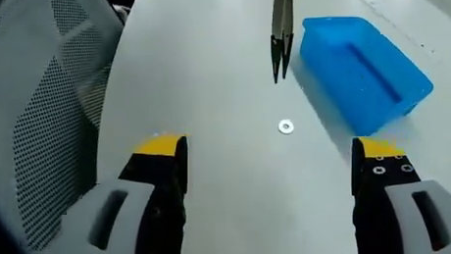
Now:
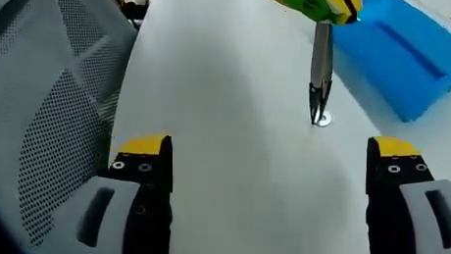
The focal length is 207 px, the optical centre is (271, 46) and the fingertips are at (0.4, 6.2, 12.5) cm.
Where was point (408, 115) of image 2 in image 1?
[362, 131]
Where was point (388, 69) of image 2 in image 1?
[348, 90]
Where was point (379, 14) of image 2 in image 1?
[349, 35]
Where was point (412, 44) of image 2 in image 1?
[375, 67]
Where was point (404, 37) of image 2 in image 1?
[368, 60]
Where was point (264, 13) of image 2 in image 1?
[243, 16]
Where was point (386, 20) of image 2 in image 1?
[354, 41]
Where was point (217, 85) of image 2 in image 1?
[197, 84]
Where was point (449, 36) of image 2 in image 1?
[410, 66]
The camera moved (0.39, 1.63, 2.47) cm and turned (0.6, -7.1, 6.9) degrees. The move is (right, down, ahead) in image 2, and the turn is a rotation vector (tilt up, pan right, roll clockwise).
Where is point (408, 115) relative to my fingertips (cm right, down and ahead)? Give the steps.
In image 1: (362, 131)
Lens distortion: too large to triangulate
Depth ~ 14.8 cm
Right of the camera ~ 12.2 cm
Down from the camera ~ 6.2 cm
Offset = (right, down, depth) - fingertips = (12.2, 6.2, 14.8) - (0.4, 6.2, 12.5) = (11.8, 0.0, 2.3) cm
Between the fingers? no
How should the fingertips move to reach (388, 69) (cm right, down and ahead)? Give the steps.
In image 1: (348, 90)
Lens distortion: significant, but it mostly cancels in the depth
Without the rotation = (348, 90) rotated by (-0.6, 7.1, -6.9) degrees = (384, 83)
Parallax in y = 83 - 69 = 14 px
Pixels from centre = 83 - 46 = 37 px
Depth = (focal length * move down - pixels from centre * move ahead) / parallax = (207 * 1.63 - 37 * 2.47) / 14 = (337.41 - 91.39) / 14 = 246.02 / 14 = 17.6 cm
Right of the camera ~ 11.2 cm
Down from the camera ~ 2.2 cm
Offset = (right, down, depth) - fingertips = (11.2, 2.2, 17.6) - (0.4, 6.2, 12.5) = (10.8, -4.0, 5.1) cm
Between the fingers? no
